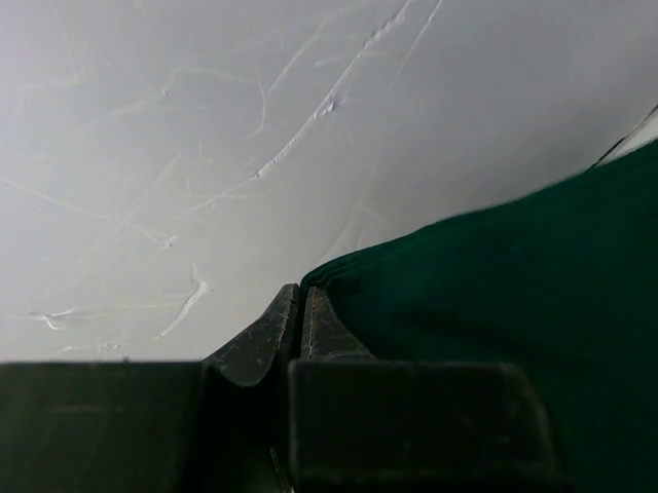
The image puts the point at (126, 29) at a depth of 13.2 centimeters.
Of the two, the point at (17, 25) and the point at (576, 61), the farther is the point at (576, 61).
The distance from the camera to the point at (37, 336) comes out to 22.0 centimeters.
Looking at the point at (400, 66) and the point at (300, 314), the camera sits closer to the point at (300, 314).
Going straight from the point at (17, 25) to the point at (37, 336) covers 16.4 centimeters.
